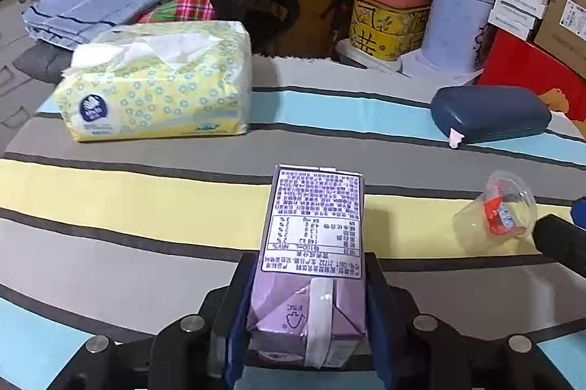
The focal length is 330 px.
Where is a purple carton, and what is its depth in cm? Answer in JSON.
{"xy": [307, 299], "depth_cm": 8.1}
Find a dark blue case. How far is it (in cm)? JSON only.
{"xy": [483, 113], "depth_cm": 23.1}
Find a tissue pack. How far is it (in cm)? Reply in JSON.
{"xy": [175, 77], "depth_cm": 17.4}
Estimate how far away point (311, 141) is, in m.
0.21
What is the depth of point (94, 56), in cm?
16.7
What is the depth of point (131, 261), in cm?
14.0
